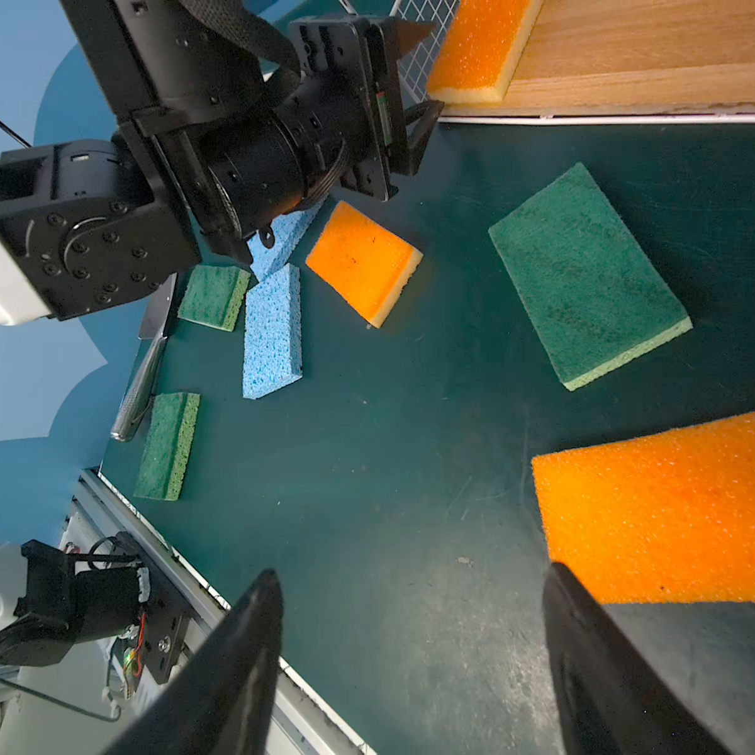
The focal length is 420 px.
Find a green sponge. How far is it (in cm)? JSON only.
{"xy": [603, 310], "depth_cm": 23.8}
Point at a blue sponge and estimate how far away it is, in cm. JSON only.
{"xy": [272, 302], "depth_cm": 45.5}
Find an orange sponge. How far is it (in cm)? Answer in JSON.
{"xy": [687, 514], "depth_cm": 19.3}
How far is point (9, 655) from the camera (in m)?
0.369
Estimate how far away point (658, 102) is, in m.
0.257
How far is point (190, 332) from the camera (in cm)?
58.6
